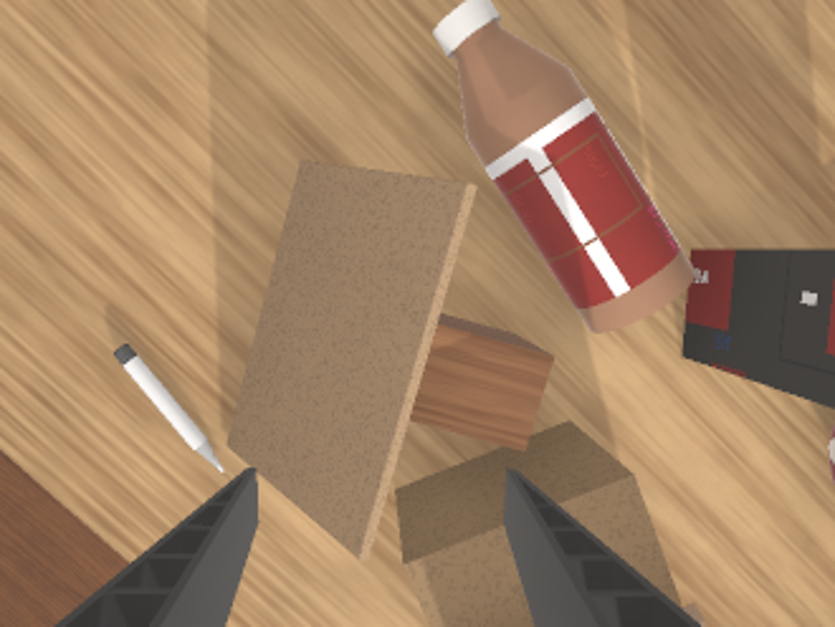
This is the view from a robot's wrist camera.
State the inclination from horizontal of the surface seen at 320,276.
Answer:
51°
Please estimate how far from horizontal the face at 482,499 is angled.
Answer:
90°
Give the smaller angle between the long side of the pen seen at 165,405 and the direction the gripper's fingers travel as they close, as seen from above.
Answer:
52°
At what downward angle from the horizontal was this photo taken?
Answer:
83°
